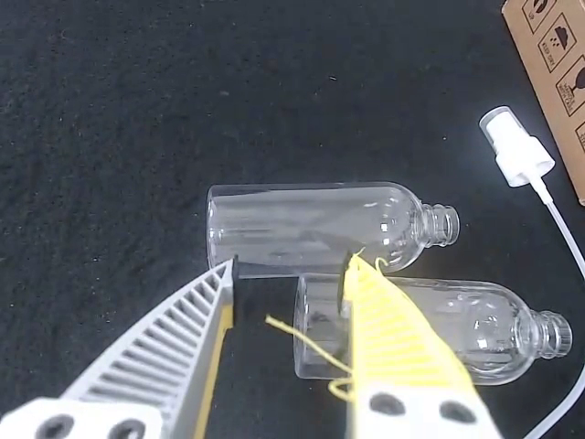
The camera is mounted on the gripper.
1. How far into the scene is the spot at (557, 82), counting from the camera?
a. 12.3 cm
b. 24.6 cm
b. 24.6 cm
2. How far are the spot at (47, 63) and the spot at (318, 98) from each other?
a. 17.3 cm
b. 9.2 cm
a. 17.3 cm
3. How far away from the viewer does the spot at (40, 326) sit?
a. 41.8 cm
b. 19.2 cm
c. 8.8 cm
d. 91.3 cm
b. 19.2 cm
